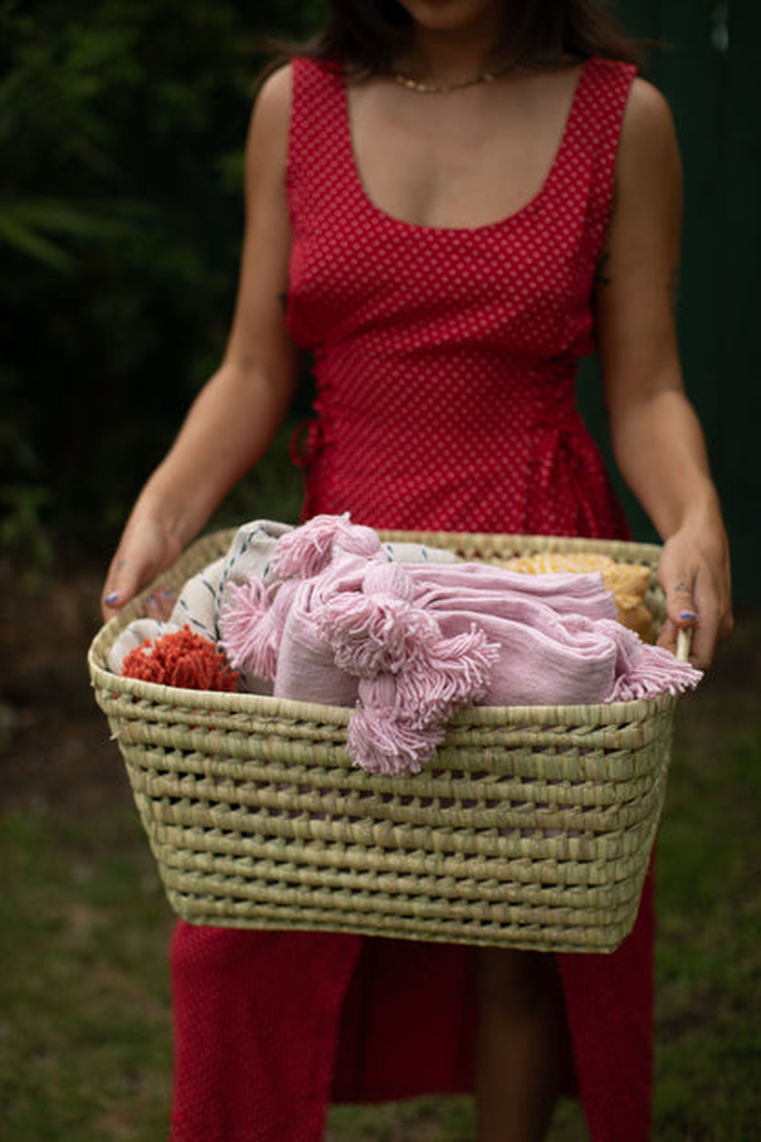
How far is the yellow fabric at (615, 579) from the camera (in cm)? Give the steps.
Endpoints: (503, 561), (655, 641)
True size ≈ 20.2 cm
Size in the image = √((655 - 503)² + (641 - 561)²) = 172 px
Focal length ≈ 1260 px
Depth = focal length × true size / size in the image = 1260 × 20.2 / 172 = 148.0 cm
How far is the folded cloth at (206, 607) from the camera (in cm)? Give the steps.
Endpoints: (118, 675), (289, 526)
True size ≈ 24.7 cm
Size in the image = √((289 - 118)² + (675 - 526)²) = 227 px
Depth = focal length × true size / size in the image = 1260 × 24.7 / 227 = 137.1 cm
